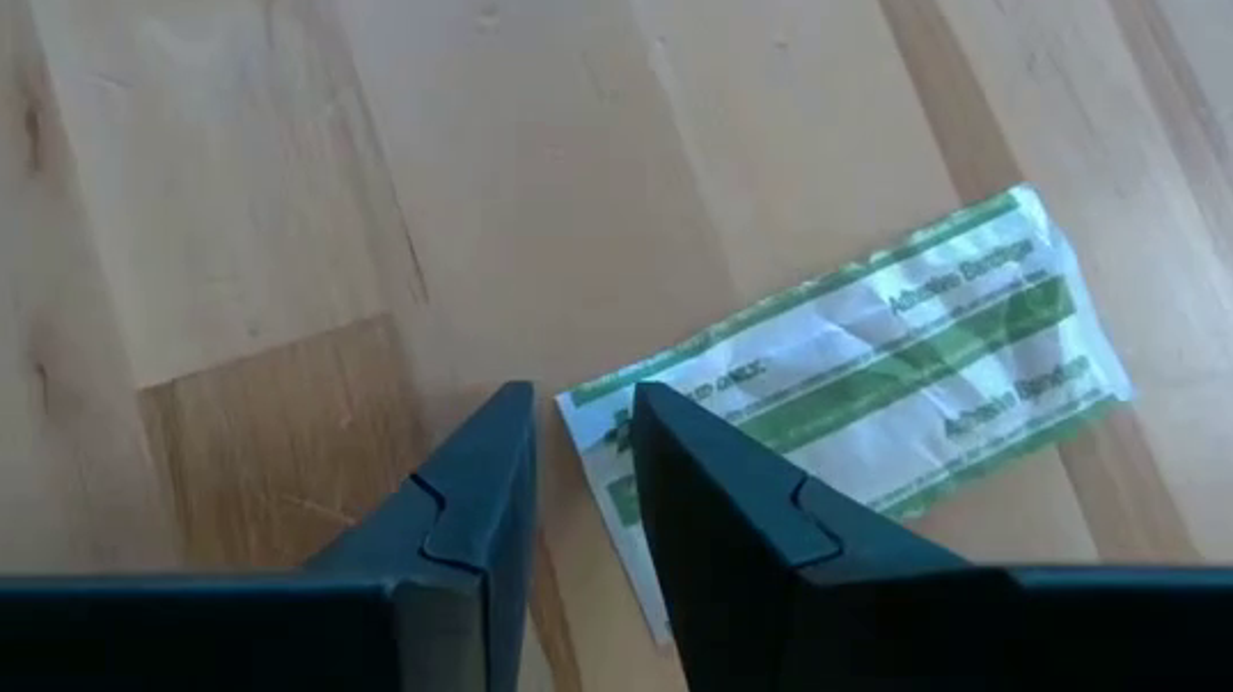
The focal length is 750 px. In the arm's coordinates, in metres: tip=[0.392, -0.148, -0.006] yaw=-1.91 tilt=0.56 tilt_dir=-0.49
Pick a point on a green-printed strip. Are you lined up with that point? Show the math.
Green-printed strip: pixel (807, 418)
Where the gripper would land: (592, 412)
Error right in the image ≈ 0.034 m
Error up in the image ≈ -0.001 m
Image right, in the arm's axes = (cos(yaw), sin(yaw)) = (cos(-1.91), sin(-1.91)) = (-0.333, -0.943)
Image up, in the arm's axes = (-sin(yaw), cos(yaw)) = (0.943, -0.333)
Move = error right × image right + error up × image up = 0.034 × (-0.333, -0.943) + (-0.001) × (0.943, -0.333) = (-0.012, -0.032) m
New position = tip + move = (0.392, -0.148) + (-0.012, -0.032) = (0.380, -0.180) m
Length of the move = √((-0.012)² + (-0.032)²) = 0.034 m
Lined up (within 0.02 m)? 0.034 ≥ 0.02, so no
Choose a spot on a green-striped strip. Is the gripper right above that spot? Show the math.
Green-striped strip: pixel (984, 211)
Where the gripper would land: (592, 412)
Error right in the image ≈ 0.068 m
Error up in the image ≈ 0.033 m
Image right, in the arm's axes = (cos(yaw), sin(yaw)) = (cos(-1.91), sin(-1.91)) = (-0.333, -0.943)
Image up, in the arm's axes = (-sin(yaw), cos(yaw)) = (0.943, -0.333)
Move = error right × image right + error up × image up = 0.068 × (-0.333, -0.943) + 0.033 × (0.943, -0.333) = (0.008, -0.075) m
New position = tip + move = (0.392, -0.148) + (0.008, -0.075) = (0.400, -0.223) m
Length of the move = √(0.008² + (-0.075)²) = 0.075 m
Lined up (within 0.02 m)? 0.075 ≥ 0.02, so no
